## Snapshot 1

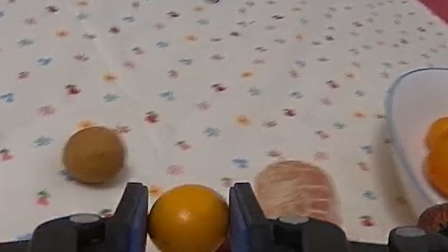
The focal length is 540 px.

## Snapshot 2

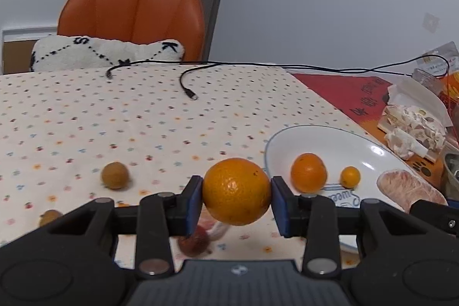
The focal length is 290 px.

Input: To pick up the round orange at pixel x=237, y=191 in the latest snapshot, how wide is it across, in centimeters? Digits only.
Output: 3.4
